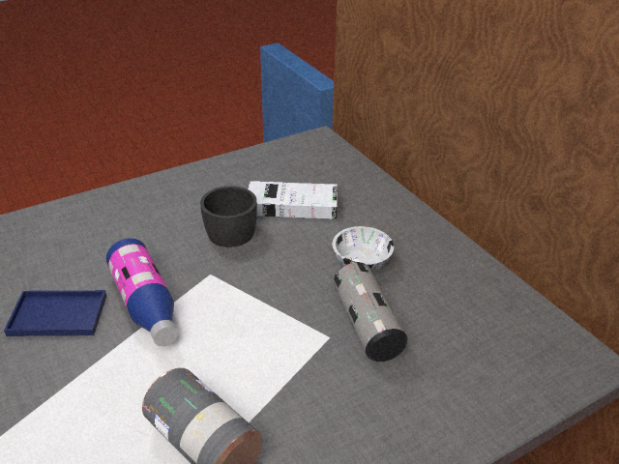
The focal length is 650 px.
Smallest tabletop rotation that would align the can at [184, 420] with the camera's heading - 46 degrees
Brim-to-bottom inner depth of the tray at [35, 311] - 0.008 m
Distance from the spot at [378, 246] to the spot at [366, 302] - 0.170 m
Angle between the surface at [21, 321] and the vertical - 90 degrees
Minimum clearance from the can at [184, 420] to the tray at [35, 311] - 0.160 m
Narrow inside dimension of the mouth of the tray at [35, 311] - 0.067 m
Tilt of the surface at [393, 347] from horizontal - 90 degrees
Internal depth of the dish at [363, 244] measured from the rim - 0.026 m
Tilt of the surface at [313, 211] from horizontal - 89 degrees
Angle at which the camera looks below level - 37 degrees
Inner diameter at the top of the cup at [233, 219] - 0.072 m
